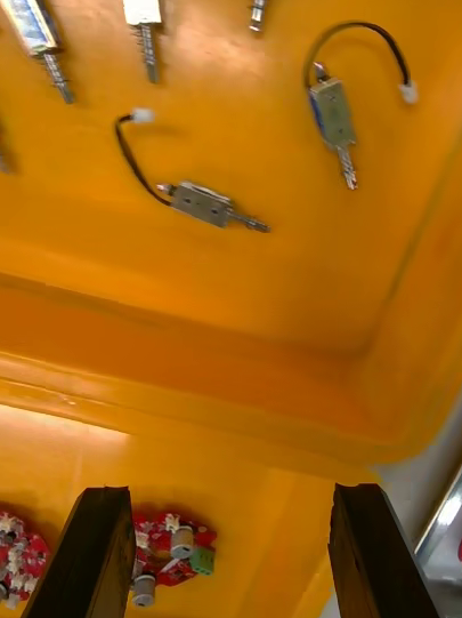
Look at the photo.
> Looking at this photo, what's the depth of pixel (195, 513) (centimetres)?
It's 32.7 cm away.
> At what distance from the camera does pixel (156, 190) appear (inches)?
I'd estimate 9.2 in.
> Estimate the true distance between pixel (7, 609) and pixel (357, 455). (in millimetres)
approx 333 mm
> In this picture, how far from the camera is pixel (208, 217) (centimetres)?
22.7 cm or so.
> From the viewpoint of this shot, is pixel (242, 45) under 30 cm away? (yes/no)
yes
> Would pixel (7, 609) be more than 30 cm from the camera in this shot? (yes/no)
yes
